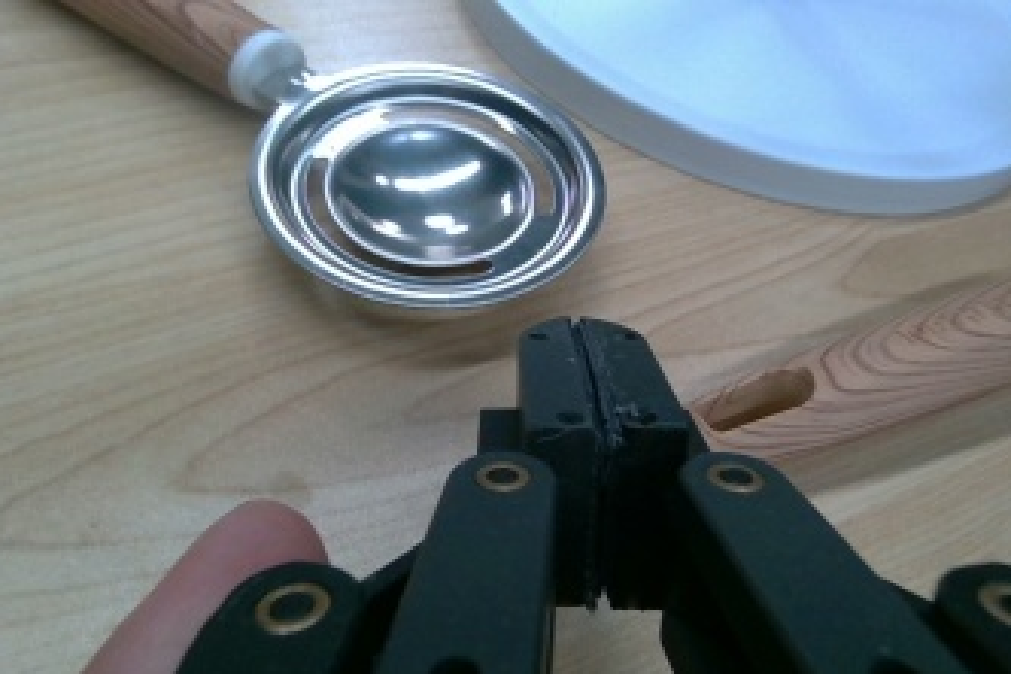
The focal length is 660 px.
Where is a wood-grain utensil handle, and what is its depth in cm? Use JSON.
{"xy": [1009, 329], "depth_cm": 13.3}
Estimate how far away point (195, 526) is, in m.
0.104
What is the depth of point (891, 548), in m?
0.121
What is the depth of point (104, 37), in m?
0.165
